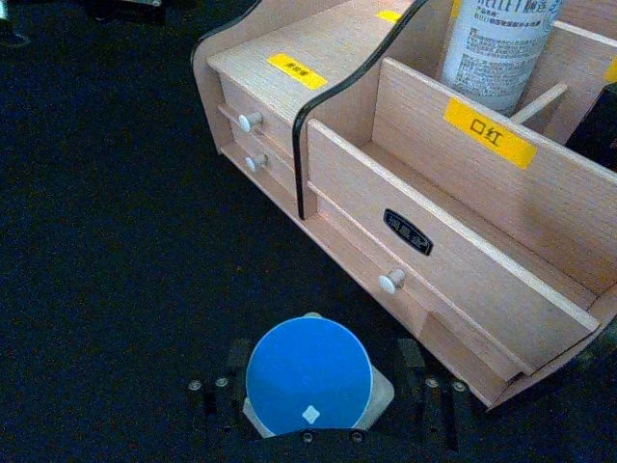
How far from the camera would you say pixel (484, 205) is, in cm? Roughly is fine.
about 21 centimetres
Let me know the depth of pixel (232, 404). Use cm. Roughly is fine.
about 13 centimetres
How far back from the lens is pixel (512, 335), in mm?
about 167 millimetres
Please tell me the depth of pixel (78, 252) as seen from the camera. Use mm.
about 269 millimetres
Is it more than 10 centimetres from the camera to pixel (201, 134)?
yes
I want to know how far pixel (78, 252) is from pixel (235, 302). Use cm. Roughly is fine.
about 12 centimetres
